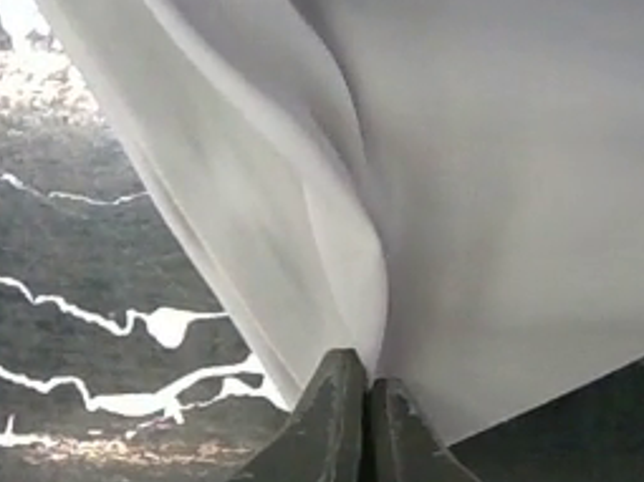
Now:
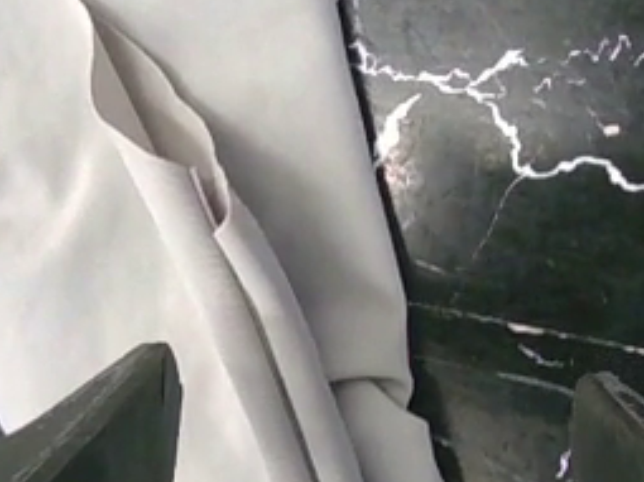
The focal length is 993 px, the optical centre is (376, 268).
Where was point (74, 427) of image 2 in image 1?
on the gripper
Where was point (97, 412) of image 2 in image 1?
on the gripper
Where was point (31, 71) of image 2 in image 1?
out of view
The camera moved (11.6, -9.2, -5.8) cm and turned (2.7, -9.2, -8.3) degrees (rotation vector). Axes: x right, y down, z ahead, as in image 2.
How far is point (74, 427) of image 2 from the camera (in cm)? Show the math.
Match in image 1: it moves with the camera, so can't triangulate
Estimated depth ≈ 11.3 cm
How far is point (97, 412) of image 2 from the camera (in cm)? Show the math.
Match in image 1: it moves with the camera, so can't triangulate
Estimated depth ≈ 11.8 cm
